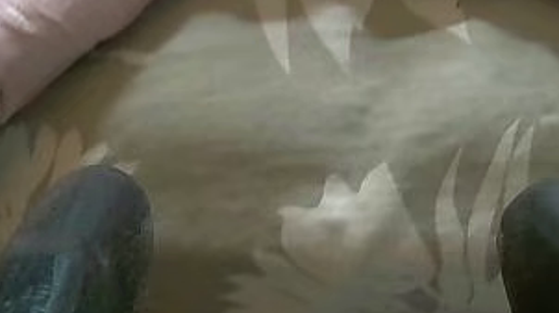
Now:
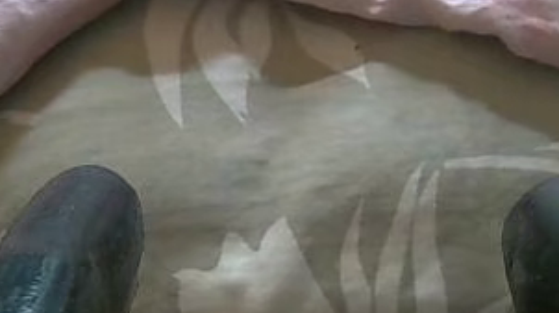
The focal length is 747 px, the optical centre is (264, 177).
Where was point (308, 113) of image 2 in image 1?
[410, 65]
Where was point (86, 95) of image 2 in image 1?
[196, 38]
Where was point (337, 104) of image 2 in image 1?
[438, 58]
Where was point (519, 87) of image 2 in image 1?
out of view
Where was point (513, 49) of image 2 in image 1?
out of view
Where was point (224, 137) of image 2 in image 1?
[329, 85]
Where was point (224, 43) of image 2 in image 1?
out of view
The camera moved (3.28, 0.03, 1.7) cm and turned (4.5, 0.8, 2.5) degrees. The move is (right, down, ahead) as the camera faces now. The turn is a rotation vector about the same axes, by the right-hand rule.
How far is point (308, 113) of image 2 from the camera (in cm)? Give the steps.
In image 1: (410, 65)
Lens distortion: small
With the camera's turn undone = (410, 65) rotated by (-4.5, -0.8, -2.5) degrees = (394, 119)
Shift in x = 394 - 308 = 86 px
Pixels from centre = 394 - 264 = 130 px
Depth = (focal length * move right - pixels from centre * move ahead) / shift = (747 * 3.28 - 130 * 1.7) / 86 = (2450.16 - 221) / 86 = 2229.16 / 86 = 25.9 cm
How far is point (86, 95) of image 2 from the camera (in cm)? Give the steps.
In image 1: (196, 38)
Lens distortion: small
With the camera's turn undone = (196, 38) rotated by (-4.5, -0.8, -2.5) degrees = (182, 101)
Shift in x = 182 - 86 = 96 px
Pixels from centre = 182 - 264 = -82 px
Depth = (focal length * move right - pixels from centre * move ahead) / shift = (747 * 3.28 - (-82) * 1.7) / 96 = (2450.16 - (-139.4)) / 96 = 2589.56 / 96 = 27.0 cm
